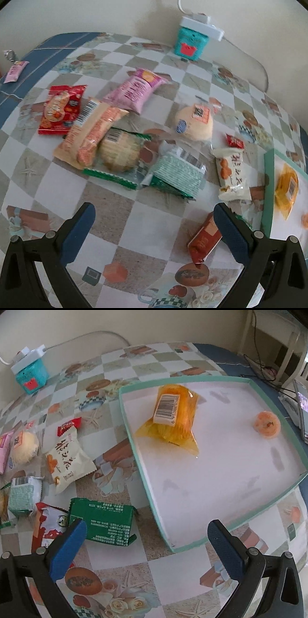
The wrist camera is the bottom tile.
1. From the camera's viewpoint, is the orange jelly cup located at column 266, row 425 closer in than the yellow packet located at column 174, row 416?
no
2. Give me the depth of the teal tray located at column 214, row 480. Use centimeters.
Depth: 16.8 cm.
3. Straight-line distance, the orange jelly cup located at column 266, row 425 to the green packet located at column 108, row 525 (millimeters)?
About 271 mm, straight-line.
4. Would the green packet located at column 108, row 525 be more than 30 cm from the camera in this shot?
no
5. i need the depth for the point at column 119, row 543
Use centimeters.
Its depth is about 11.8 cm.
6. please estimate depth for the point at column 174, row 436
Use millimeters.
Around 163 mm.
